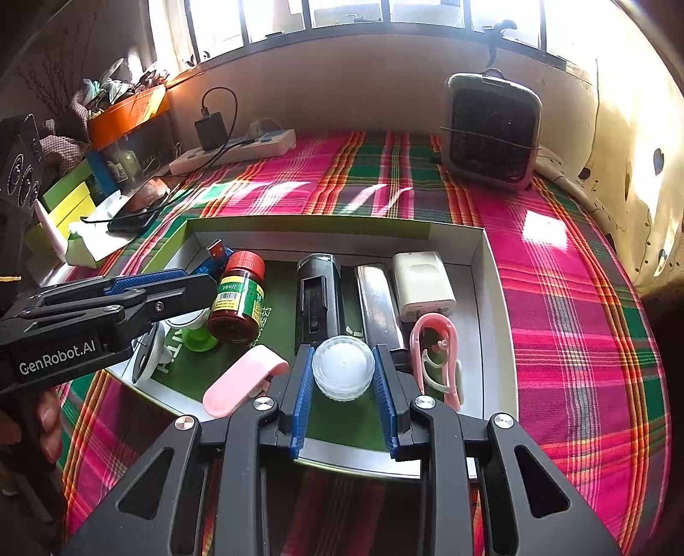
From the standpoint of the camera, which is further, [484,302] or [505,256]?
[505,256]

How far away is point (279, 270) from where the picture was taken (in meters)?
0.194

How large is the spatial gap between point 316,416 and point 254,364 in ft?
0.136

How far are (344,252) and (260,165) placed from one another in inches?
10.01

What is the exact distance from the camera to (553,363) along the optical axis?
0.121 metres

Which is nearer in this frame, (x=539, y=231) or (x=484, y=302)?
(x=484, y=302)

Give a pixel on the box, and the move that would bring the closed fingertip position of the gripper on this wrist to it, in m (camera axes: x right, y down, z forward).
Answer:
[491, 273], offset (0.088, -0.044, 0.007)

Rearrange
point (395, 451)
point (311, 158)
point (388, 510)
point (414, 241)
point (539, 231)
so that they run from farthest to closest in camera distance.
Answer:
point (311, 158)
point (539, 231)
point (414, 241)
point (388, 510)
point (395, 451)

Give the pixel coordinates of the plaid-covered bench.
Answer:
(576, 299)

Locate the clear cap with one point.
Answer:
(343, 366)

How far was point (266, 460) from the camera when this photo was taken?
0.208 ft

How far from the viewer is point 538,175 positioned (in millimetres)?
294

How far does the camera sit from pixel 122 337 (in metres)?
0.065

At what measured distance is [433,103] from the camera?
13.81 inches

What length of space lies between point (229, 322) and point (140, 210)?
30.3 cm

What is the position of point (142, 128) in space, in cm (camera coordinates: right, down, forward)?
(-45.4, -36.4, 38.9)

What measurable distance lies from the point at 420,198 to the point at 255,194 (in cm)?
18.2

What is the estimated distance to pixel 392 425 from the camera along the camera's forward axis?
7.1 centimetres

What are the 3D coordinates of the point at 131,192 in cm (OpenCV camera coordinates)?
(-47.2, -21.5, 42.8)

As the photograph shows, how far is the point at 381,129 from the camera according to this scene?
416mm
